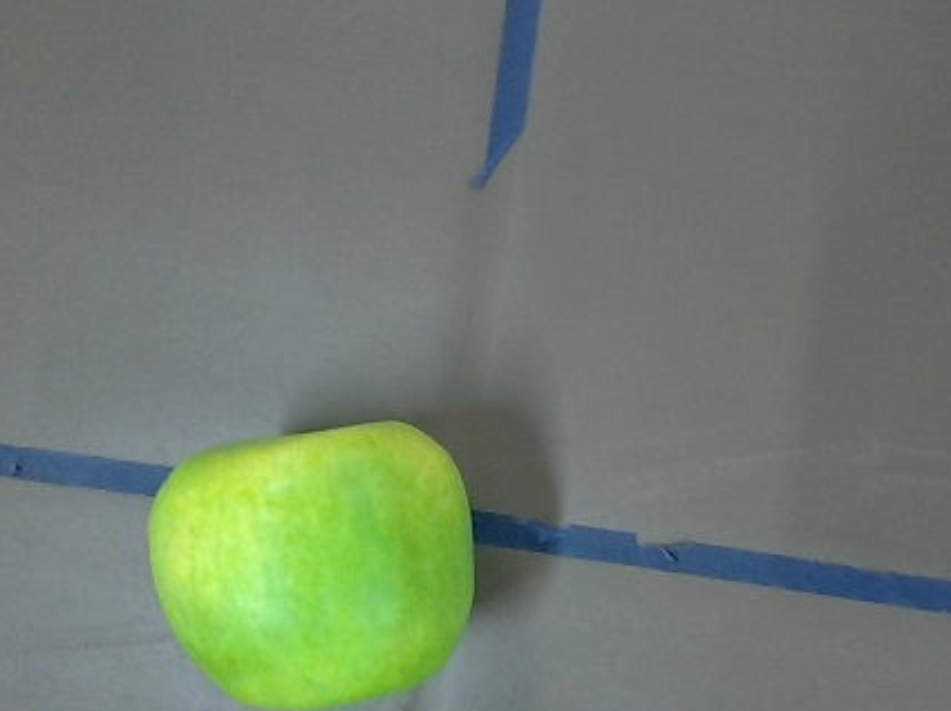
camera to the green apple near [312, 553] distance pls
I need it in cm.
26.0 cm.
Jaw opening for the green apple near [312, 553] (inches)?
3.2 in.
